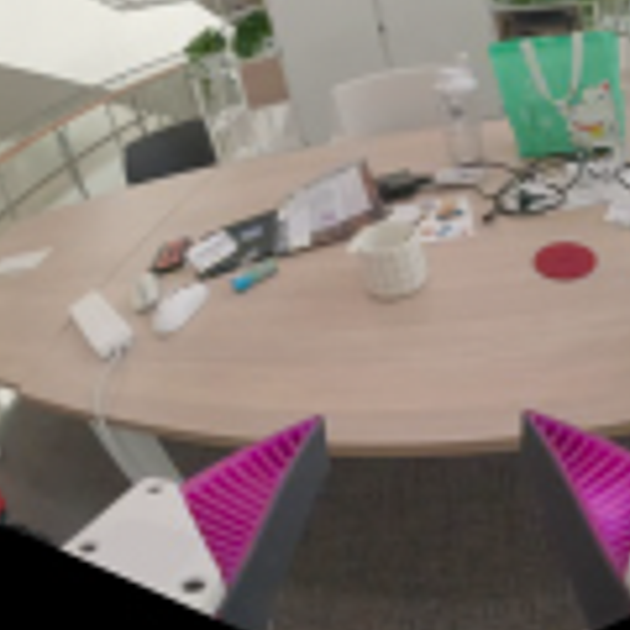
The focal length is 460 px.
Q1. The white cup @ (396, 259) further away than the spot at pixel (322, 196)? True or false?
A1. false

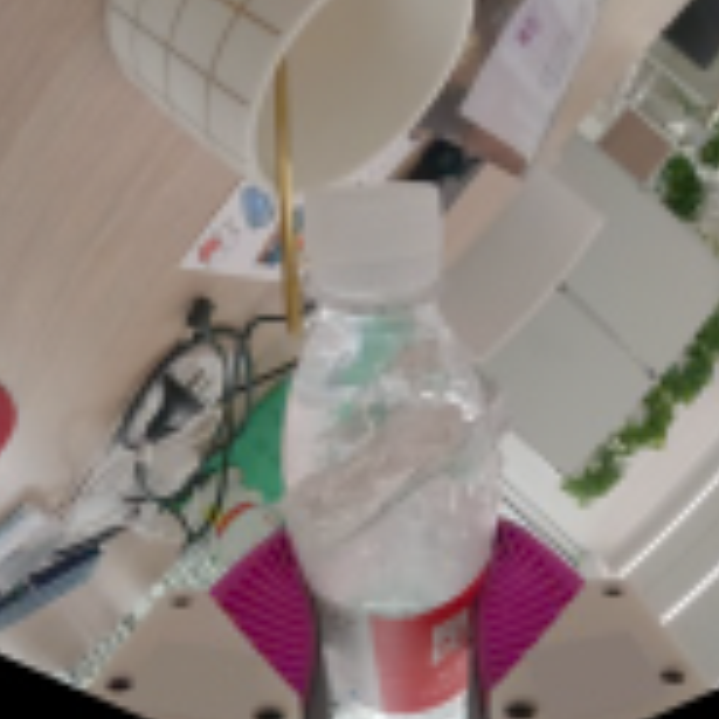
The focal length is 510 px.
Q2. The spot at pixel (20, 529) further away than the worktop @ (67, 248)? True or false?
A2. true

